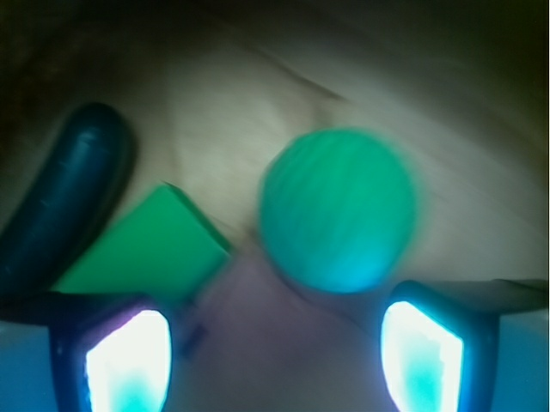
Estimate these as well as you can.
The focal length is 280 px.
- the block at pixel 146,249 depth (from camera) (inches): 3
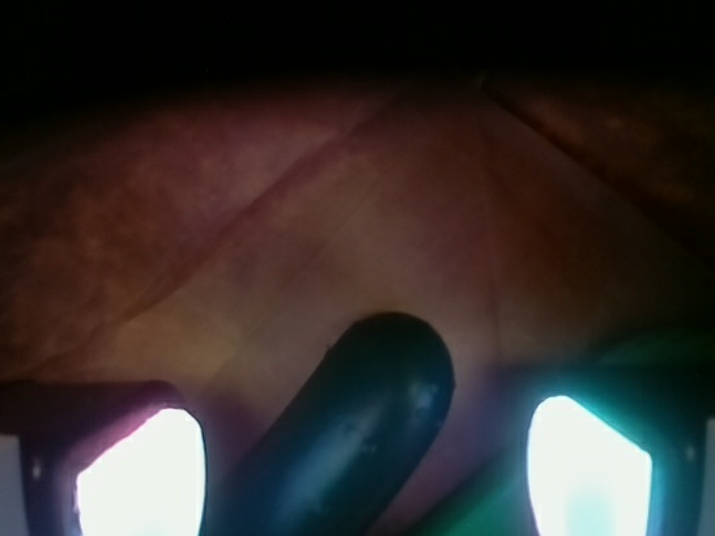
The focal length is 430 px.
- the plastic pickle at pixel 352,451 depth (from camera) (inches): 3
